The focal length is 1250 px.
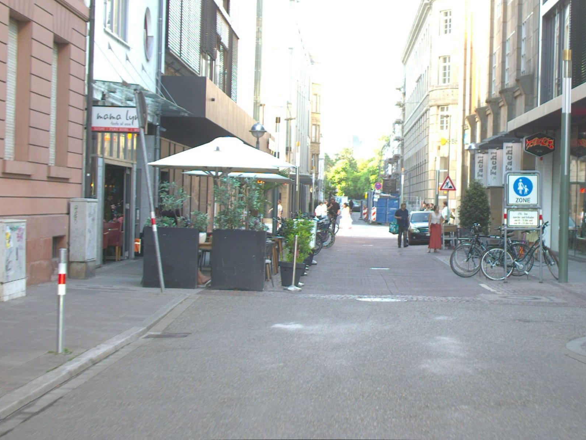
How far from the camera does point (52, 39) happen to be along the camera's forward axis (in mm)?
19899

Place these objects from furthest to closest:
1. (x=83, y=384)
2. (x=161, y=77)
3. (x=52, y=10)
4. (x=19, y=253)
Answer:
1. (x=161, y=77)
2. (x=52, y=10)
3. (x=19, y=253)
4. (x=83, y=384)

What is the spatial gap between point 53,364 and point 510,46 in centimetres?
4668

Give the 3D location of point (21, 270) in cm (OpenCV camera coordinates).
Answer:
(-370, 68, 1714)

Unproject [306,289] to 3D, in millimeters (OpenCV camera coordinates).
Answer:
(237, 1183, 21680)

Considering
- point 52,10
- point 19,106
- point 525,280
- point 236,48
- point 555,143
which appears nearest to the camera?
point 19,106

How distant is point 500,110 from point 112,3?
112ft

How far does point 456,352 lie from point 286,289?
28.3 ft

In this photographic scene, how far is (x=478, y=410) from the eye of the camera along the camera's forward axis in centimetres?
948

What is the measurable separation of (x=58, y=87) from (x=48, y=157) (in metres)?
1.22

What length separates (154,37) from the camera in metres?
29.7

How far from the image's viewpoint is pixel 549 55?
139ft

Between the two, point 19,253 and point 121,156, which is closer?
point 19,253

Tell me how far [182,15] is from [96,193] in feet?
35.1

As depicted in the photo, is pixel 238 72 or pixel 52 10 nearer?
pixel 52 10

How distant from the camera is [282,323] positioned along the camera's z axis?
53.1 ft

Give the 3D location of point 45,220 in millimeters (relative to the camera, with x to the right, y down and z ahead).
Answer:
(-3858, 11, 19618)

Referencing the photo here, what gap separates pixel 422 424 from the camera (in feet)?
28.8

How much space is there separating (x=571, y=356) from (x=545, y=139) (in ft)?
82.6

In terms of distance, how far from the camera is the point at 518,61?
52.2 metres

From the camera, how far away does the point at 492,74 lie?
62.0m

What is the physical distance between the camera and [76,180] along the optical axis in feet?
71.7

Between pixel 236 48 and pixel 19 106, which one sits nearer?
pixel 19 106
